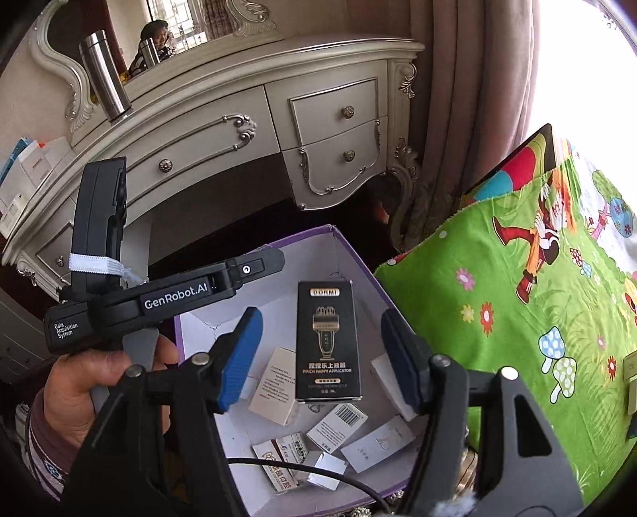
* **depth to pixel (386, 71):** 43.1 centimeters
* **camera-to-pixel (508, 231) distance:** 24.5 centimeters
* **pixel (221, 343) compared to pixel (409, 292), nearer:** Pixel (221, 343)
* **pixel (275, 202) z distance from camera:** 114.1 centimeters
* **depth to pixel (469, 218):** 23.5 centimeters
* **distance from pixel (508, 231) to pixel (394, 232):** 66.3 centimeters
